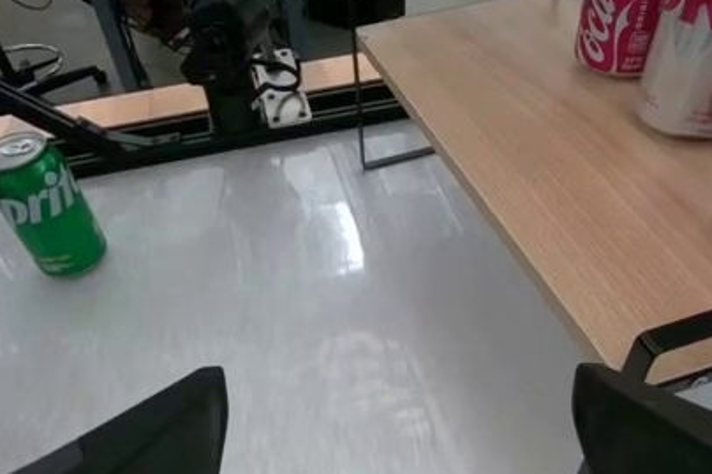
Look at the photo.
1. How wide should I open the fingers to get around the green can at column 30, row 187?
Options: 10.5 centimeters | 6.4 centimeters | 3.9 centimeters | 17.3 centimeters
6.4 centimeters
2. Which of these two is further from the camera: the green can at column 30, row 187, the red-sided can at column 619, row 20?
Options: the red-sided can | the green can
the green can
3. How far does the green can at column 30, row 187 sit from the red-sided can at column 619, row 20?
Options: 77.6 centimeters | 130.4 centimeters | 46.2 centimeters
46.2 centimeters
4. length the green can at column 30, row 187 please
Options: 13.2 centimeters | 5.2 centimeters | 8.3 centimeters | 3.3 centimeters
13.2 centimeters
